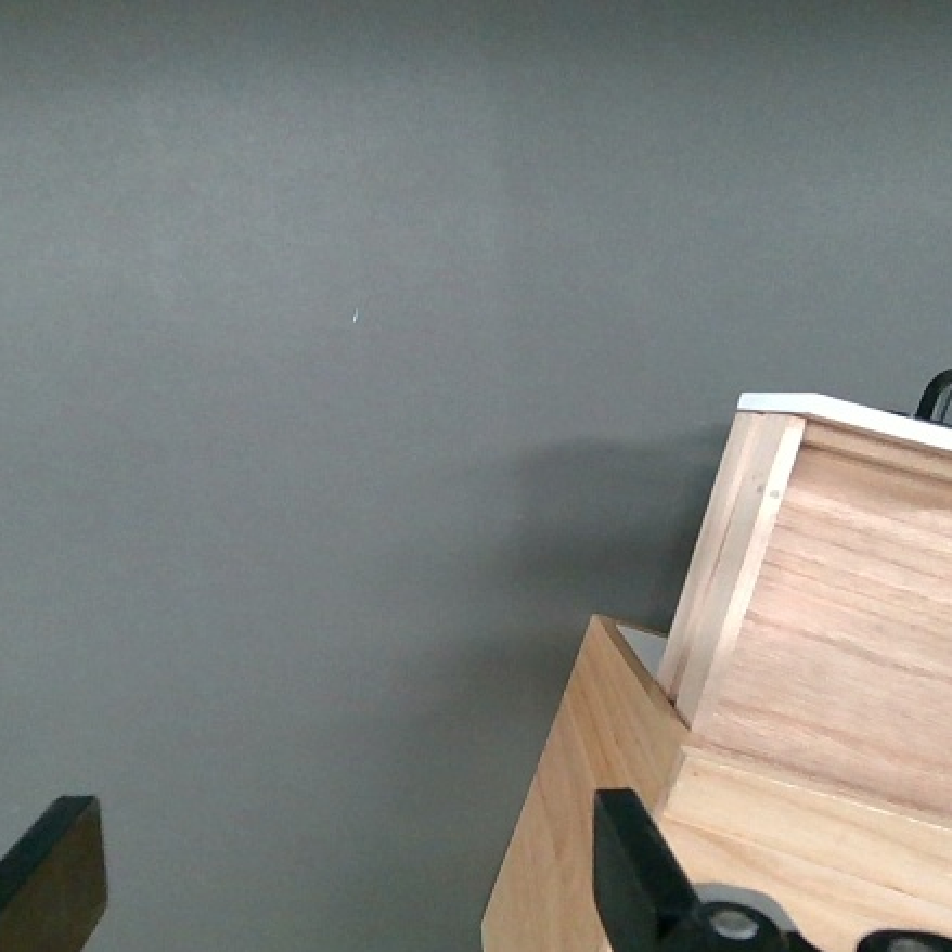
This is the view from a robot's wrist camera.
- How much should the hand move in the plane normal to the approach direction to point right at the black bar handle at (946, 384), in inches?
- 10.6 in to the right; 4.3 in up.
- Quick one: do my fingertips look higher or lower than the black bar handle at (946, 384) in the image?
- Lower.
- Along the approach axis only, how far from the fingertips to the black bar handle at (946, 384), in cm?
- 24.5 cm.
